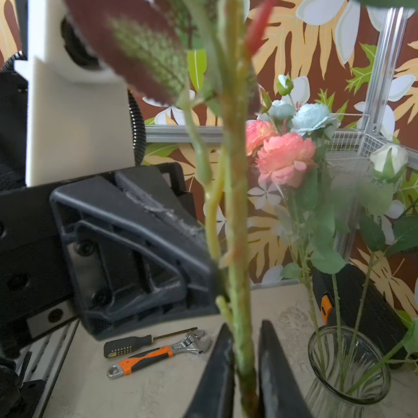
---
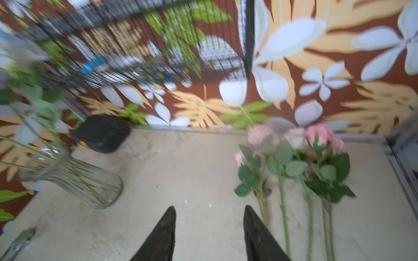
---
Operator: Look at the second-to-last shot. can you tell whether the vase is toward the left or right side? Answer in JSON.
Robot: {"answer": "right"}
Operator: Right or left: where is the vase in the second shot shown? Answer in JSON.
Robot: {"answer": "left"}
